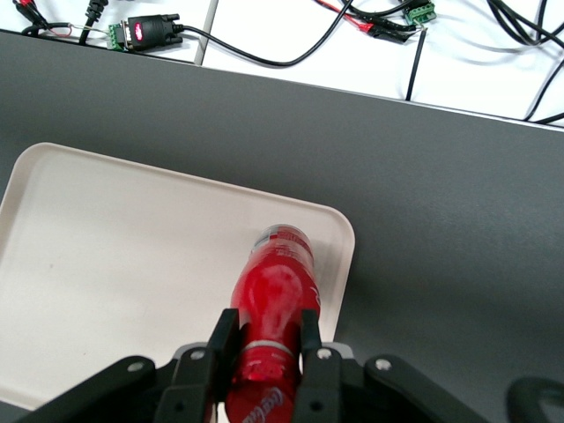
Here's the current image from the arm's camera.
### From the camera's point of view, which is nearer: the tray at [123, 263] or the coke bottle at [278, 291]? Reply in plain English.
The coke bottle.

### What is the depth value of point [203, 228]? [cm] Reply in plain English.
I'd estimate 35.6 cm.

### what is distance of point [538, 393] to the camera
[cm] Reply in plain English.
Close to 31.2 cm.

